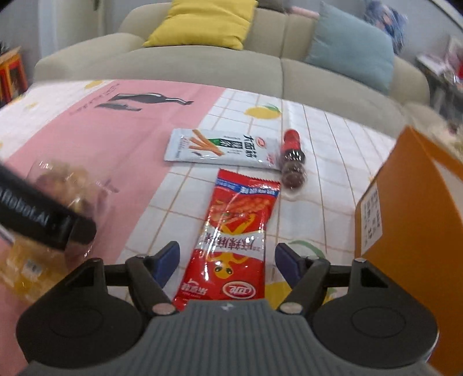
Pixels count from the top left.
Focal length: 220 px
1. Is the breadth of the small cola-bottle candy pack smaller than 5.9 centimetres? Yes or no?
yes
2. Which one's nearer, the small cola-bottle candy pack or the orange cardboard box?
the orange cardboard box
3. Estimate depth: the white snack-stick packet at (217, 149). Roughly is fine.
24 centimetres
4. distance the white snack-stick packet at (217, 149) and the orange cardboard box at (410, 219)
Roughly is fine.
20 centimetres
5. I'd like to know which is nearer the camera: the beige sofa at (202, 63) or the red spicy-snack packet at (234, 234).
the red spicy-snack packet
